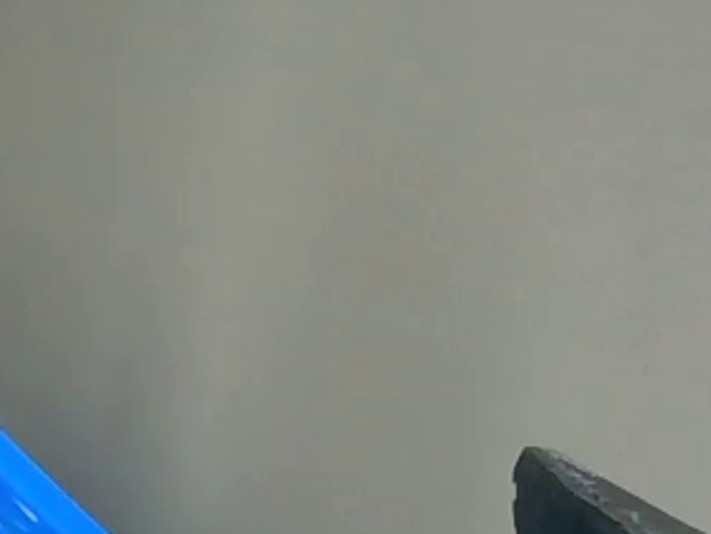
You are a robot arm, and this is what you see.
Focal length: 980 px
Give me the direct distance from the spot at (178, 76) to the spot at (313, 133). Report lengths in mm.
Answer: 68 mm
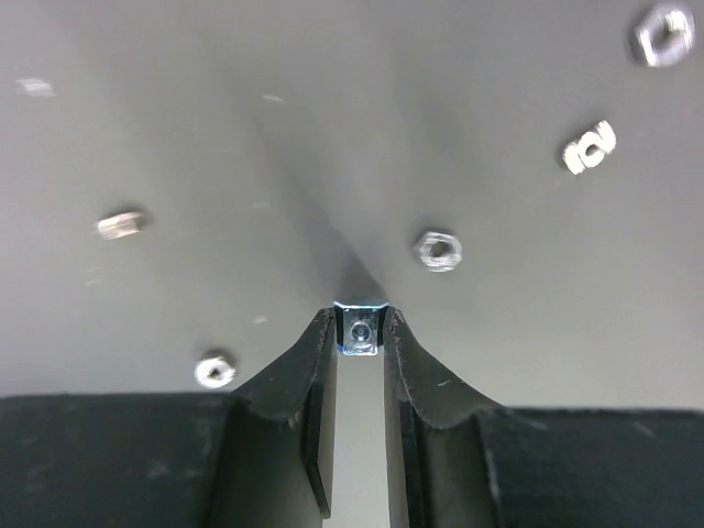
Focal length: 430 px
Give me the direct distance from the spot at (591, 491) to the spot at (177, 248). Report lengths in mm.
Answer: 152 mm
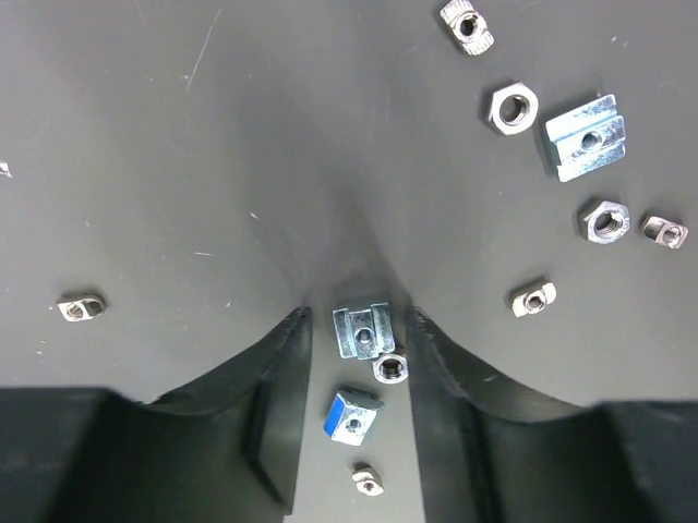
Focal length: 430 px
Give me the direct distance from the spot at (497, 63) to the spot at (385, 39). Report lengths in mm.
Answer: 32 mm
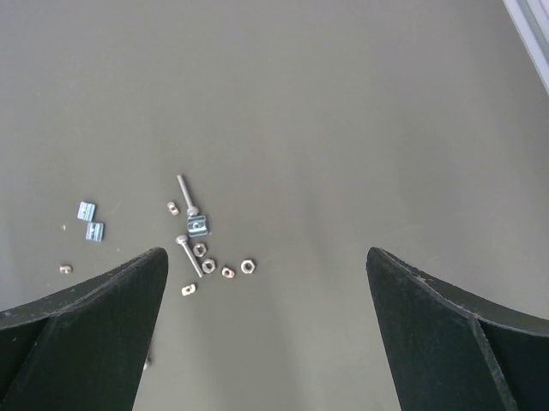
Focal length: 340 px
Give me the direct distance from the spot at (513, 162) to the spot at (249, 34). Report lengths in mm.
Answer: 292 mm
